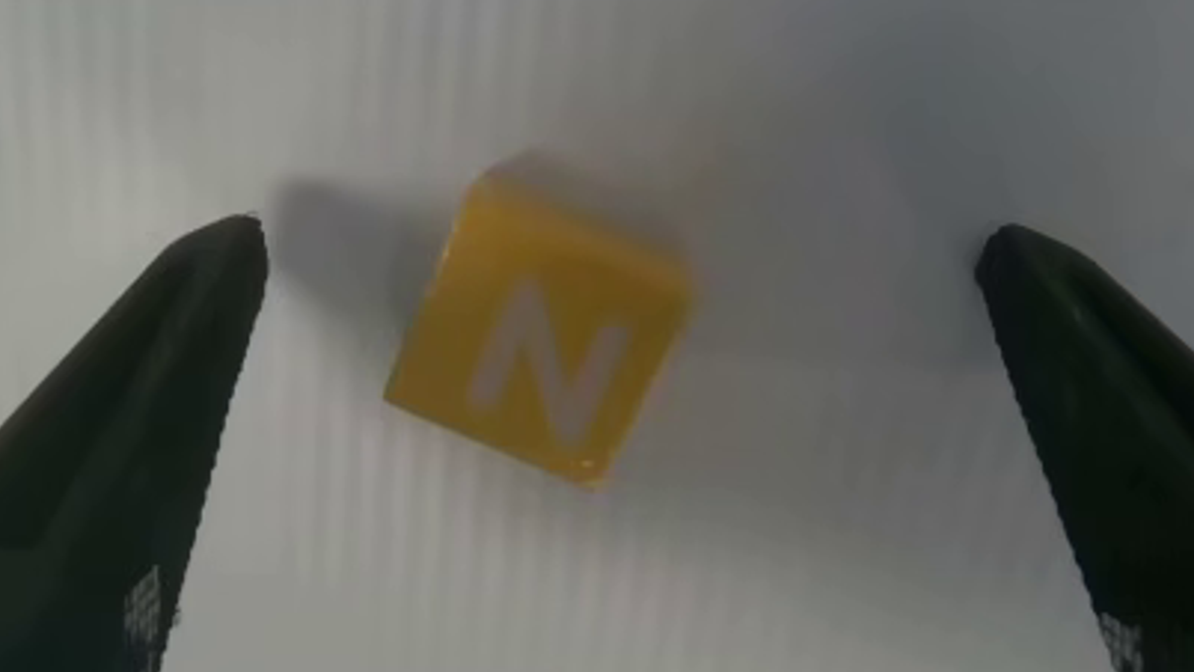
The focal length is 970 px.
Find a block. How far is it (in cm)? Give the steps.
Location: (553, 310)
Endpoints: (495, 445), (595, 212)
Apparent size = √((595 − 495)² + (445 − 212)²) = 254 px
Real size ≈ 3.2 cm
Depth = focal length × real size / apparent size = 970 × 3.2 / 254 = 12.2 cm
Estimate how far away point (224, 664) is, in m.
0.15
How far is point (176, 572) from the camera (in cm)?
9.6
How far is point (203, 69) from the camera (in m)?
0.13
